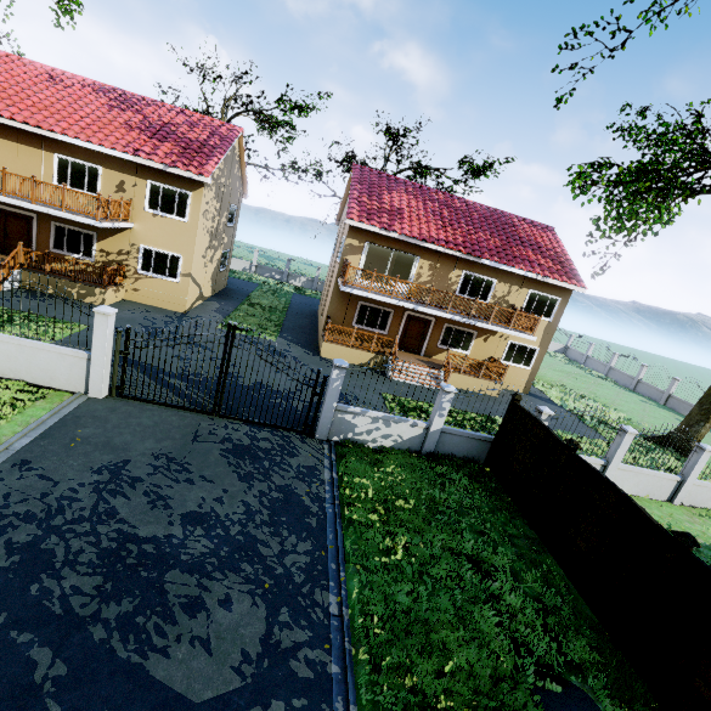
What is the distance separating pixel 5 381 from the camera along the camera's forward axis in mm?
10241

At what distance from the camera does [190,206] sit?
18697 millimetres

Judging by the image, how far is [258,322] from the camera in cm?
2225

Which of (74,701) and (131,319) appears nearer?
(74,701)

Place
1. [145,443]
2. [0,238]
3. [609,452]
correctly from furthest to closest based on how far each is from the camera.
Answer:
[0,238]
[609,452]
[145,443]

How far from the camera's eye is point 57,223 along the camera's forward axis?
1834cm

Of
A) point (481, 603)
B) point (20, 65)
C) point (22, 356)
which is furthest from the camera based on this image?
point (20, 65)

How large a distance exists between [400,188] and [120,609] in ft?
73.6

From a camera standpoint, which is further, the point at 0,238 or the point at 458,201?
the point at 458,201

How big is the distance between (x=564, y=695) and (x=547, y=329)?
63.4 feet

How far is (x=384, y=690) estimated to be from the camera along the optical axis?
547 centimetres

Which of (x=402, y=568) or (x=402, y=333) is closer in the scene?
(x=402, y=568)

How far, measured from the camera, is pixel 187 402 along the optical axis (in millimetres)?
11707

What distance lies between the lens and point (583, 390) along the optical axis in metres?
28.0

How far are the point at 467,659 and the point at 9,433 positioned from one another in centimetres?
1017

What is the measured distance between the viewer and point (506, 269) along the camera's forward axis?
67.3 feet

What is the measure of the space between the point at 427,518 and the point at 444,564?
1392mm

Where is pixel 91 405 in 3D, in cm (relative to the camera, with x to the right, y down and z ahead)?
(-696, 131, 1019)

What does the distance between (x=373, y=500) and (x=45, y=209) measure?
17003mm

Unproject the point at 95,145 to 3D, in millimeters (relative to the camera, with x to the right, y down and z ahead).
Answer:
(-11393, -9206, 17014)

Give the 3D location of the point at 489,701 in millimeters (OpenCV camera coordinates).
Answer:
(1949, 5052, 5648)

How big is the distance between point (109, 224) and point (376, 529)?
1646 centimetres

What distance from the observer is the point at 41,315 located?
49.0 feet
